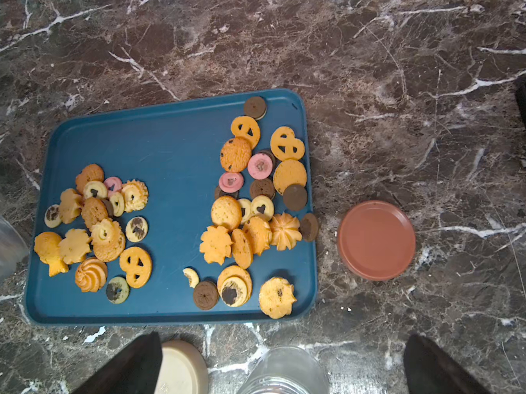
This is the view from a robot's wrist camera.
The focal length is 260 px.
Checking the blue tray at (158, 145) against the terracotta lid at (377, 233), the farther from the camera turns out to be the blue tray.
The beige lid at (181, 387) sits 0.287 m from the camera.
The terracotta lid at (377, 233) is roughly 0.082 m across.
